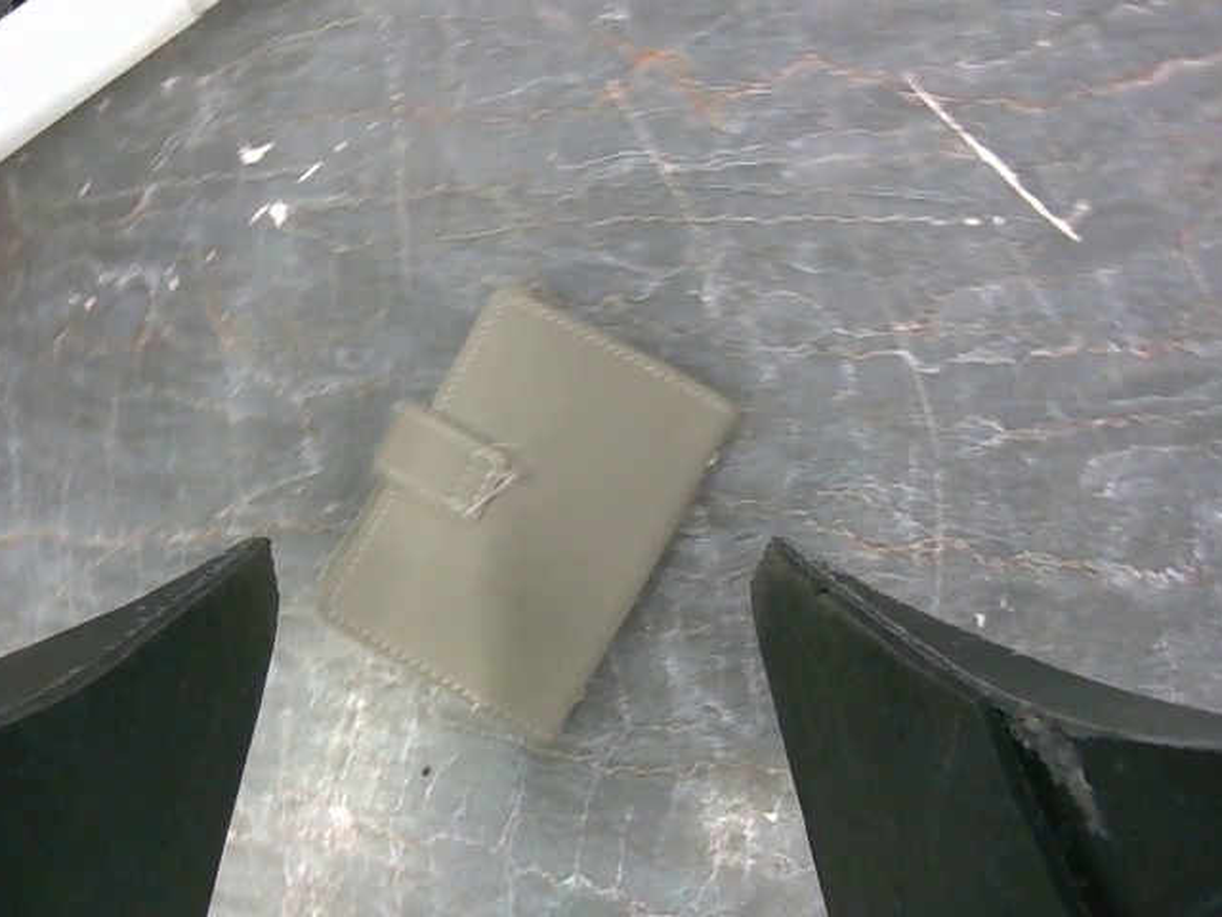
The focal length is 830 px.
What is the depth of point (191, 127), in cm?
28.5
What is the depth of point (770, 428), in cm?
23.4
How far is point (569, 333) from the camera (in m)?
0.23
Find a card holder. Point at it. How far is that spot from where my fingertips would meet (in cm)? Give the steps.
Where the fingertips would meet: pixel (513, 554), depth ≈ 15.0 cm
Card holder: pixel (527, 505), depth ≈ 22.2 cm
Ahead = object depth - fingertip depth = 22.2 - 15.0 = 7.2 cm
Right of the fingertips ≈ 0.3 cm
Down from the fingertips ≈ -0.5 cm
Straight-line distance = √(ahead² + right² + down²) = √(7.2² + 0.3² + (-0.5)²) = 7.2 cm
